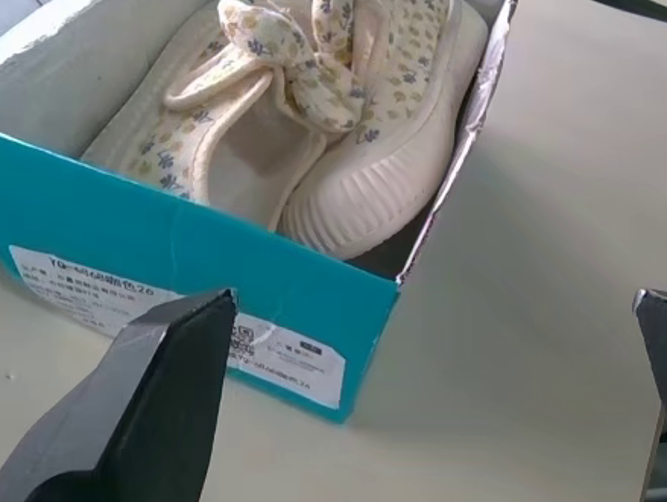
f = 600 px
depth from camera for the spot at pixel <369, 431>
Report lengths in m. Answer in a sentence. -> Measured from the camera, the spot at pixel <369, 431> is 0.217 metres away.
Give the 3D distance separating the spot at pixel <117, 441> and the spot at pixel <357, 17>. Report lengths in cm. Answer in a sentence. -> The spot at pixel <117, 441> and the spot at pixel <357, 17> sit about 21.2 centimetres from each other.
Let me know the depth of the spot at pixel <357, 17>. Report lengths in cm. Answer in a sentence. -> The camera is separated from the spot at pixel <357, 17> by 24.0 centimetres.
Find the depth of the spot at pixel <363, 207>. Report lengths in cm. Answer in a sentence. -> The camera is separated from the spot at pixel <363, 207> by 21.1 centimetres.
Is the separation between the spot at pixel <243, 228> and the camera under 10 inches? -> Yes.
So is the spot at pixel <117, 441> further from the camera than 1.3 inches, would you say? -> Yes.
